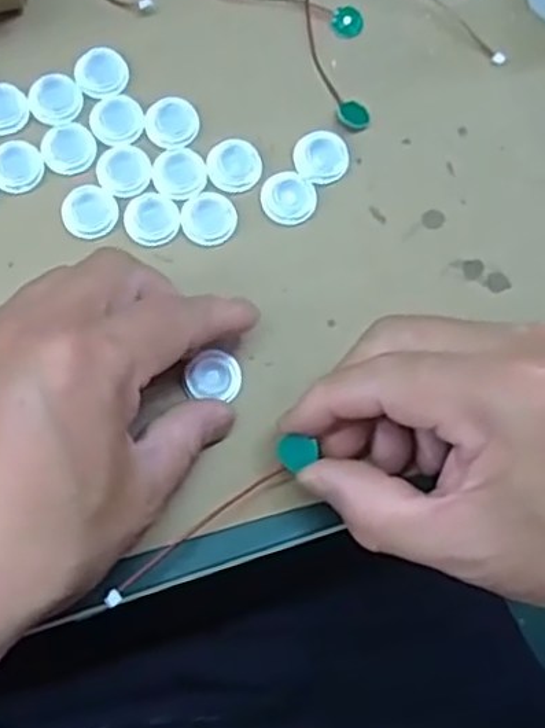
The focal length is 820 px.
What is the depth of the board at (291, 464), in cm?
30.1
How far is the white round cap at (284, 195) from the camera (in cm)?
34.3
